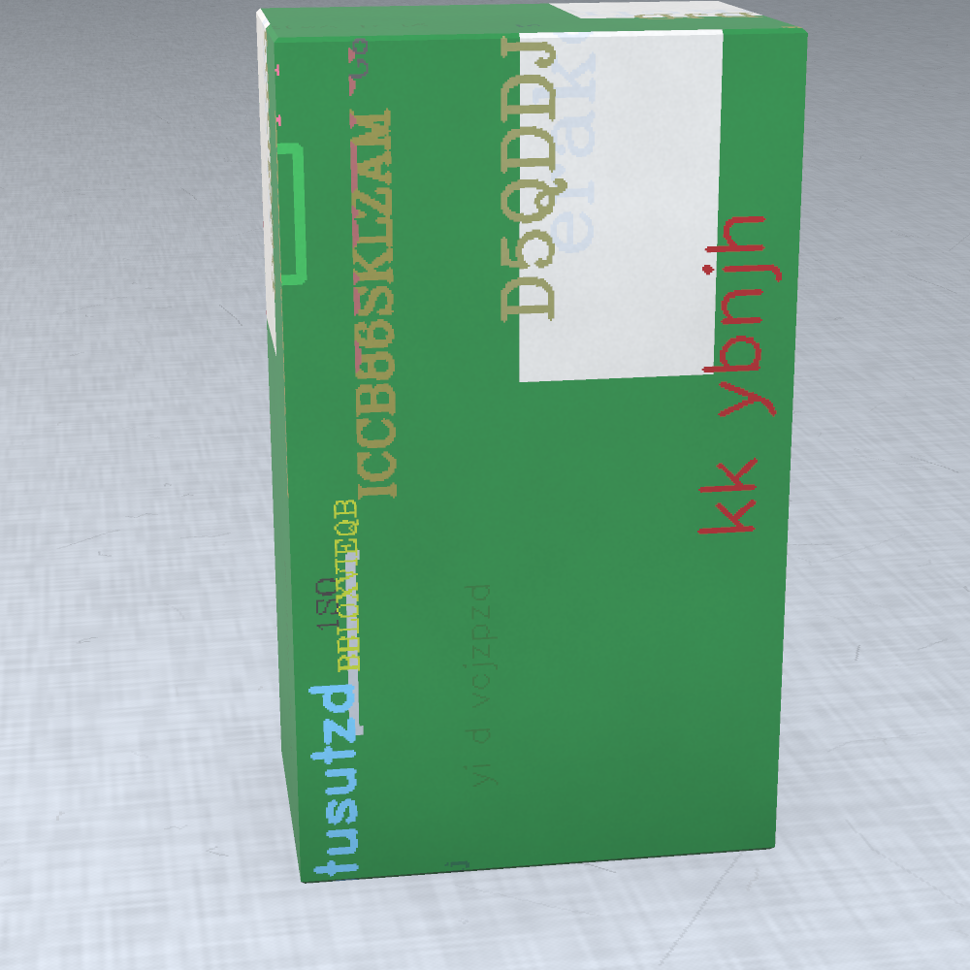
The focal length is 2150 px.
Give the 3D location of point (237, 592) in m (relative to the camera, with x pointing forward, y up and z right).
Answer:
(0.559, -0.028, -0.064)

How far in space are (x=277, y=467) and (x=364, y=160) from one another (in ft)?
0.243

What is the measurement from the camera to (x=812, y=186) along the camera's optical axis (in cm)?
116.6

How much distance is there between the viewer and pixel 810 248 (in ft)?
3.277

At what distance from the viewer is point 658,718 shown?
1.332 feet

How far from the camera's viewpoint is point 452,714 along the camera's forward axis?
39.9 cm

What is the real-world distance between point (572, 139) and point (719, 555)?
0.082 meters

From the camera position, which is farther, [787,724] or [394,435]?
[787,724]

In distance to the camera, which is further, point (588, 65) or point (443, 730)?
point (443, 730)

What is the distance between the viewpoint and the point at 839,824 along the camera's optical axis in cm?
42.9

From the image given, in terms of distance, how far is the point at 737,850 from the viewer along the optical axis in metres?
0.417

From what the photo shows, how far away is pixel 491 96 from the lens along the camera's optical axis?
14.44 inches

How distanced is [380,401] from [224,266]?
0.599 m

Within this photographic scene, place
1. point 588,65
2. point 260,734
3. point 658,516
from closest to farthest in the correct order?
1. point 588,65
2. point 658,516
3. point 260,734

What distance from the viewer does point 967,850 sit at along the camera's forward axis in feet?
1.372

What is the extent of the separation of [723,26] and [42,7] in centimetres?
202.8

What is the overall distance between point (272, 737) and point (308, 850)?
0.070 m

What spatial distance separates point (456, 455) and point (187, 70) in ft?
4.551

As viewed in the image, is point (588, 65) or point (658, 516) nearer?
point (588, 65)

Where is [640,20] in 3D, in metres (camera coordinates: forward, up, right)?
(0.386, 0.083, 0.028)

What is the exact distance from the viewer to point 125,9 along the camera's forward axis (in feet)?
7.423

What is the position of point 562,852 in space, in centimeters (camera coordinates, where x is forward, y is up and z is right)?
(41.1, -7.0, 1.5)

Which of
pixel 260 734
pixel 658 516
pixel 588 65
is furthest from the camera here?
pixel 260 734
